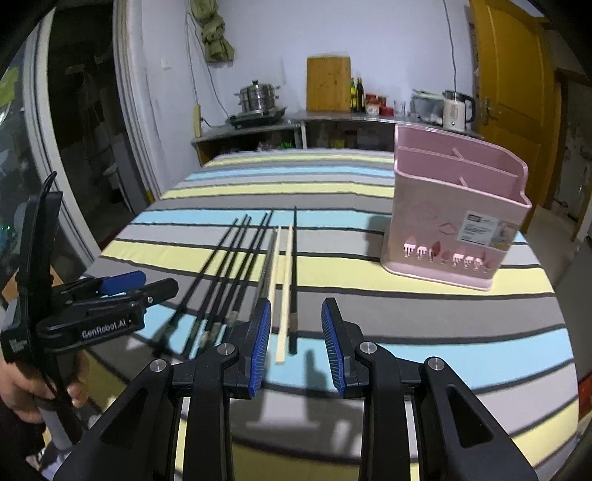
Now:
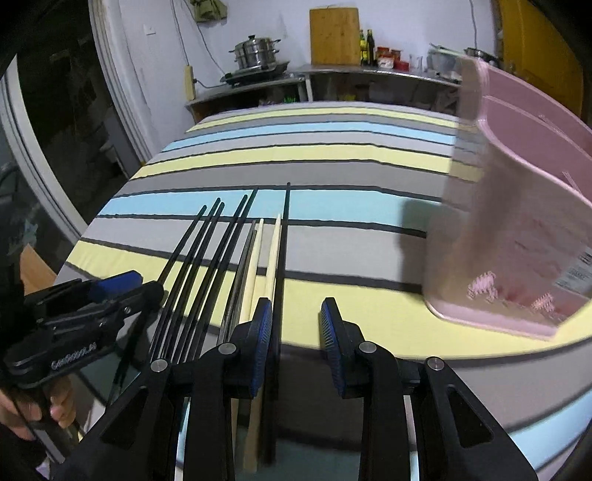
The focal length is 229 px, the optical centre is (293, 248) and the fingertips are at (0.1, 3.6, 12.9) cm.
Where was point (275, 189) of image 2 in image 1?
[286, 210]
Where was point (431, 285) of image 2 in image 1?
[385, 258]
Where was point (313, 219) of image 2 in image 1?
[313, 226]
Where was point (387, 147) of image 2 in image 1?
[363, 184]
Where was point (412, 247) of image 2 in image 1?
[375, 239]
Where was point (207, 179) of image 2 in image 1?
[233, 202]
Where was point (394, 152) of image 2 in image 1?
[368, 186]
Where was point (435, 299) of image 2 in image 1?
[387, 262]
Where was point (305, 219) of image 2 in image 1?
[308, 226]
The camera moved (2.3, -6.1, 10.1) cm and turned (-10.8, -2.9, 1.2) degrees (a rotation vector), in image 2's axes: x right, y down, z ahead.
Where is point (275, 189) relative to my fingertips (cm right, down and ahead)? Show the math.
Same point in image 1: (286, 210)
Lens distortion: small
Without the rotation = (286, 210) rotated by (10.8, 2.9, -1.2) degrees = (296, 164)
Disparity in y = 164 - 189 = -25 px
Pixels from centre = 164 - 248 = -84 px
Depth = (focal length · move down - pixels from centre · move ahead) / disparity = (229 · (-6.1) - (-84) · 10.1) / (-25) = (-1396.9 - (-848.4)) / (-25) = -548.5 / (-25) = 21.9 cm
Right of the camera = (x - centre x) · depth / focal length = (275 - 293) · 21.9 / 229 = -1.7 cm
Down from the camera = (y - centre y) · depth / focal length = (189 - 248) · 21.9 / 229 = -5.6 cm
From the fingertips = (right, down, depth) - fingertips = (-1.7, -5.6, 21.9) - (0.1, 3.6, 12.9) = (-1.8, -9.2, 9.0) cm
Between the fingers? no
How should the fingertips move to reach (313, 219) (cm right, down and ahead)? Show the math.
Same point in image 1: (313, 226)
Lens distortion: small
Without the rotation = (313, 226) rotated by (10.8, 2.9, -1.2) degrees = (325, 180)
Disparity in y = 180 - 219 = -39 px
Pixels from centre = 180 - 248 = -68 px
Depth = (focal length · move down - pixels from centre · move ahead) / disparity = (229 · (-6.1) - (-68) · 10.1) / (-39) = (-1396.9 - (-686.8)) / (-39) = -710.1 / (-39) = 18.2 cm
Right of the camera = (x - centre x) · depth / focal length = (313 - 293) · 18.2 / 229 = 1.6 cm
Down from the camera = (y - centre y) · depth / focal length = (219 - 248) · 18.2 / 229 = -2.3 cm
From the fingertips = (right, down, depth) - fingertips = (1.6, -2.3, 18.2) - (0.1, 3.6, 12.9) = (1.5, -5.9, 5.3) cm
Between the fingers? no
